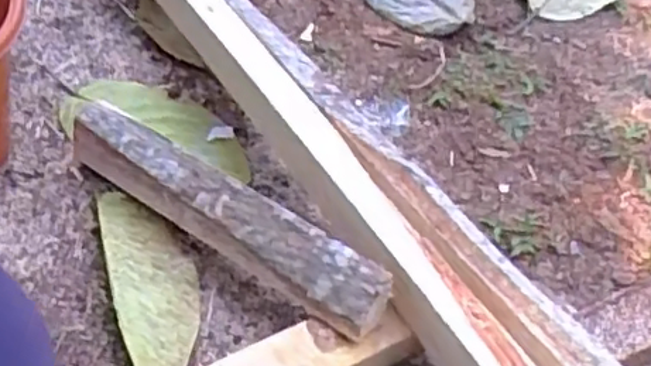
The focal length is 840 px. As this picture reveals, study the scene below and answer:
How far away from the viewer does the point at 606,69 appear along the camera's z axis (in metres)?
0.99

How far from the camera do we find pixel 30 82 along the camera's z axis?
929 mm

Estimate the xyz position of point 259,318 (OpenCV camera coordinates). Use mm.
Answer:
(-59, 120, 744)

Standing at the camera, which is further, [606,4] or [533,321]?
[606,4]

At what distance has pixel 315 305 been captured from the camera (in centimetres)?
68.6

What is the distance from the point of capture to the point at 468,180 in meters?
0.87

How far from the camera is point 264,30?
963 mm

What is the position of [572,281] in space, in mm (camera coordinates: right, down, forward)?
(230, 92, 797)

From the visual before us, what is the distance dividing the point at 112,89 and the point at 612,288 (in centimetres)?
56.2

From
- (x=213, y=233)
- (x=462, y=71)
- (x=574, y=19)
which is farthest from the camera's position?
(x=574, y=19)

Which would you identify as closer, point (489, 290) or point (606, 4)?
point (489, 290)

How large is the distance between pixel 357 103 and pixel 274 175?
136 millimetres

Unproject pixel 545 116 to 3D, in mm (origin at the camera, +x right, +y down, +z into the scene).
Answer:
(241, -73, 935)

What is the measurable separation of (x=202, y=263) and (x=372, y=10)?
1.432ft

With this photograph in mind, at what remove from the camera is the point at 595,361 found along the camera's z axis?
2.135ft

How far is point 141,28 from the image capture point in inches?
39.00

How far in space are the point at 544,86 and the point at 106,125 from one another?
486 millimetres

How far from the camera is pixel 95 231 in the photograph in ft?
2.60

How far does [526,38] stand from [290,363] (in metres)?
0.55

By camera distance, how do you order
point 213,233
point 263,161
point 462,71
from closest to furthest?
point 213,233, point 263,161, point 462,71

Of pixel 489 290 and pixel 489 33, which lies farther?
pixel 489 33

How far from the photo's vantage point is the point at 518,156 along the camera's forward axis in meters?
0.90

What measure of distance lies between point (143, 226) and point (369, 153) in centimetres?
22.4
